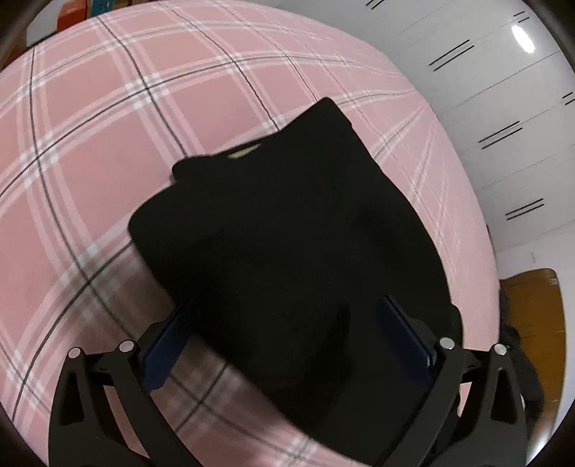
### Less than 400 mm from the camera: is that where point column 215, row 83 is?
Yep.

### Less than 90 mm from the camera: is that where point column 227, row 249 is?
Nope.

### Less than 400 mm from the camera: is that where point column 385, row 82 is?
Nope.

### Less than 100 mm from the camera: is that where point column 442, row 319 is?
Nope.

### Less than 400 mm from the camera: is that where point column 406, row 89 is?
Nope.

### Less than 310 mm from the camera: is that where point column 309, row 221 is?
Yep.

